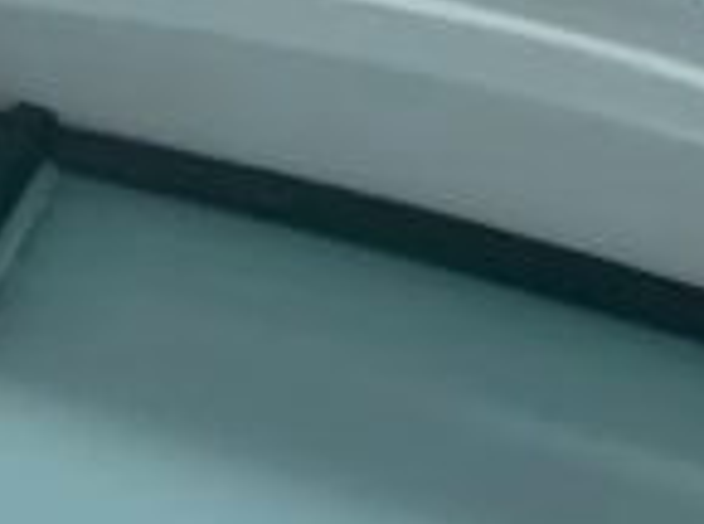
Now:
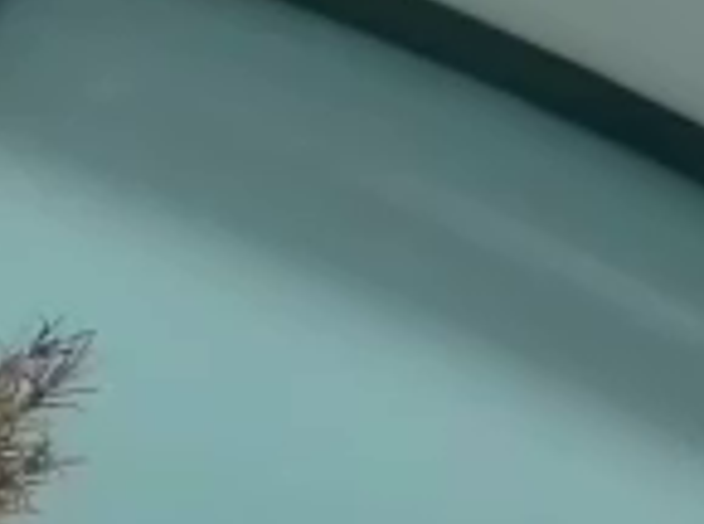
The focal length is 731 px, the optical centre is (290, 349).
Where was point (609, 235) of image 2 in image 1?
[633, 415]
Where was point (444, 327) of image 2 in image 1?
out of view
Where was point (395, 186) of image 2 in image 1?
[417, 398]
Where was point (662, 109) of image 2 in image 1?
[669, 279]
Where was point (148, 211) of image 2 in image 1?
[182, 449]
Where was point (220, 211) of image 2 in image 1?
[251, 442]
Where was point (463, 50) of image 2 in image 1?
[466, 253]
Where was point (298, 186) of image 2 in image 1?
[323, 410]
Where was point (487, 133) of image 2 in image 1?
[501, 331]
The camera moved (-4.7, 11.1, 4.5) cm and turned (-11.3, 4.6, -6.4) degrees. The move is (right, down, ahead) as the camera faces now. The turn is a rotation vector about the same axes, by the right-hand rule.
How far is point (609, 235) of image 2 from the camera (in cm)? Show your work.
Match in image 1: (633, 415)
Lens distortion: too large to triangulate
Depth ≈ 102.9 cm
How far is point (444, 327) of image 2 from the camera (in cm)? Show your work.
Match in image 1: out of view, so can't triangulate
Depth ≈ 99.0 cm
